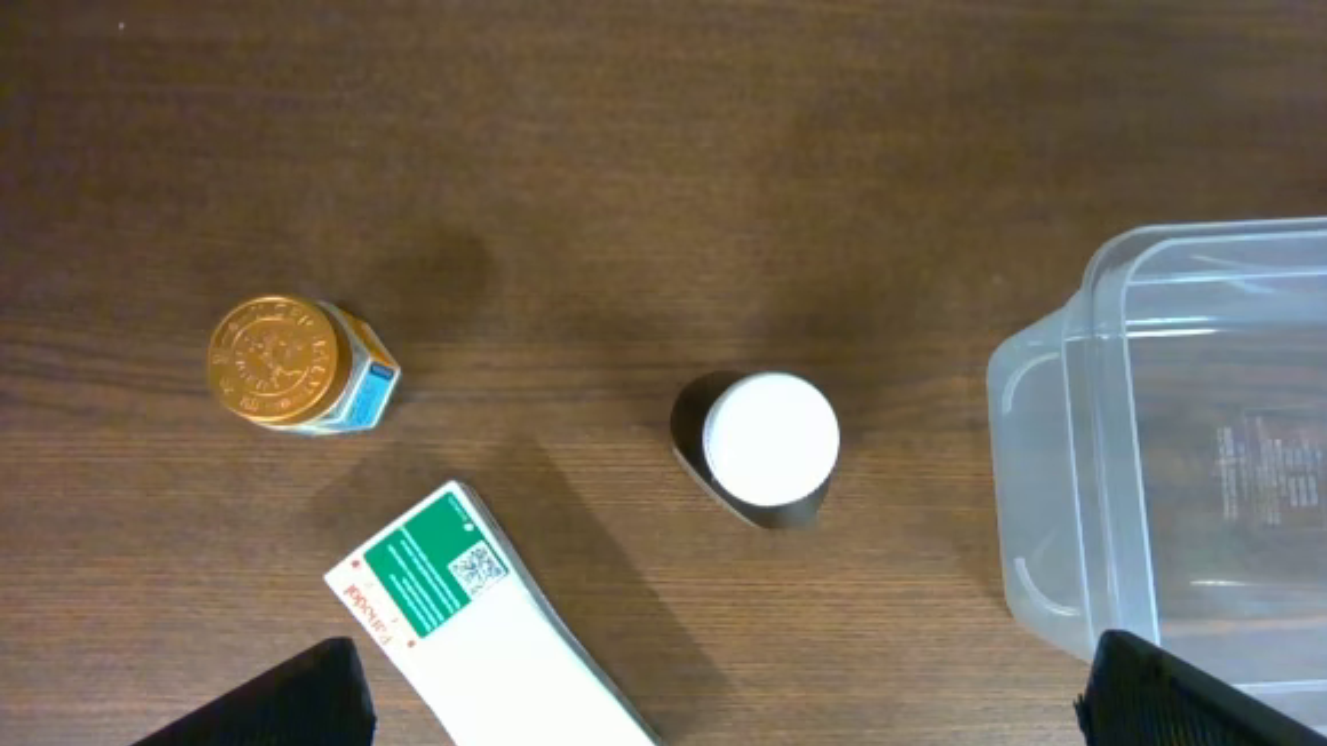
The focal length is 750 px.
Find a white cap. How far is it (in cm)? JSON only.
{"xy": [769, 433], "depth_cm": 16.3}
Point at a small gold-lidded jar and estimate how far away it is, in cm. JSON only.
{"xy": [303, 367], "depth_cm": 21.9}
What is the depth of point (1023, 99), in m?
0.30
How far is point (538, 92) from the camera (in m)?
0.29
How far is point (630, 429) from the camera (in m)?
0.28
